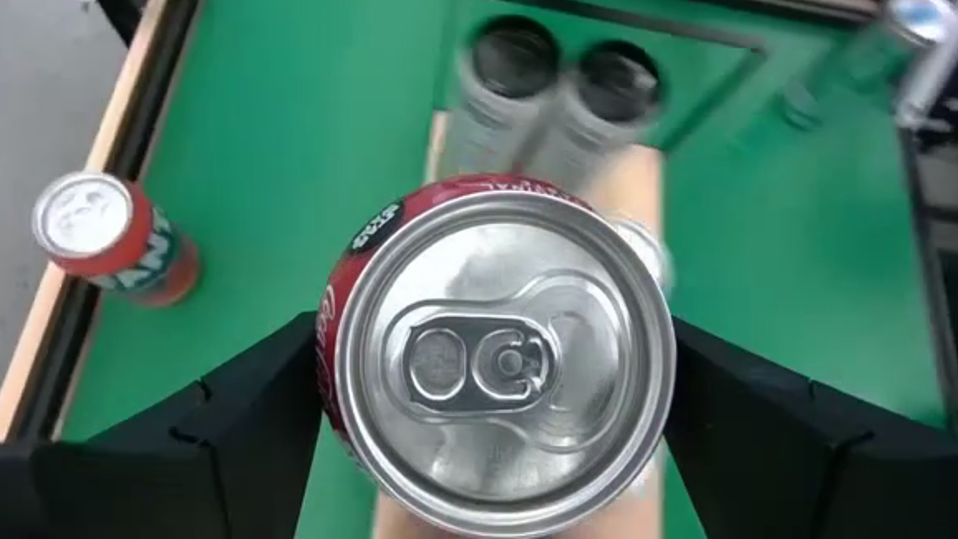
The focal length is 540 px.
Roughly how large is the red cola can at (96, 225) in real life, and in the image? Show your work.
True span ≈ 11.6 cm
Edges: (53, 182), (172, 301)
Span in pixels = √((172 − 53)² + (301 − 182)²) = 168 px
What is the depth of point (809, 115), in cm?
54.3
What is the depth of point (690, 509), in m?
0.41
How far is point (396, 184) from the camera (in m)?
0.47
